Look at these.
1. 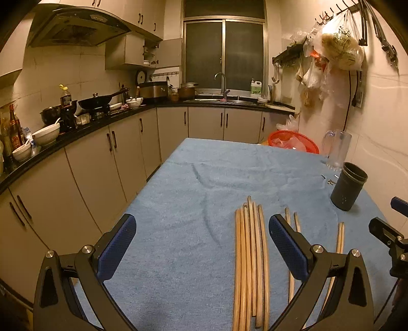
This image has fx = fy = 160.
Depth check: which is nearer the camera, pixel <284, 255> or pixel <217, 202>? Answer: pixel <284, 255>
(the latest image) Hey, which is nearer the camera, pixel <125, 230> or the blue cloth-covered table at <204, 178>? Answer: pixel <125, 230>
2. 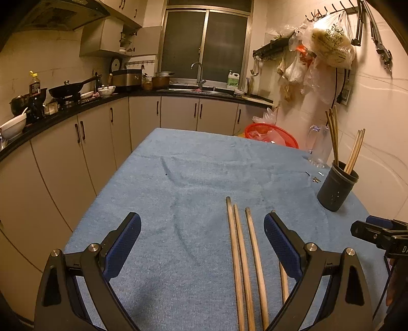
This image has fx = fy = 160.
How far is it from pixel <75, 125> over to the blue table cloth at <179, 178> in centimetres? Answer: 87.1
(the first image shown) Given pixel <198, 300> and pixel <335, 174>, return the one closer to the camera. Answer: pixel <198, 300>
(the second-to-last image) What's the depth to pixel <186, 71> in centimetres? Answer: 183.6
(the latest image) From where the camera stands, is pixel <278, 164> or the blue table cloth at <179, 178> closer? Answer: blue table cloth at <179, 178>
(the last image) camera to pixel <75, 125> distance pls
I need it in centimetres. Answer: 68.7
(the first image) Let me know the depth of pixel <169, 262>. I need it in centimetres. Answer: 18.8
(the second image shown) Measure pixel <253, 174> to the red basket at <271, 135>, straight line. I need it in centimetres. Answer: 50.2
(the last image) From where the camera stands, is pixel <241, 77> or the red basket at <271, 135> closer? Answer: red basket at <271, 135>
